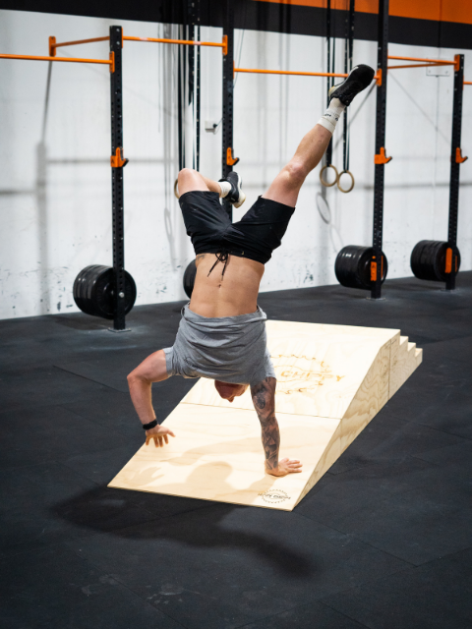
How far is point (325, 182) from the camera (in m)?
8.68
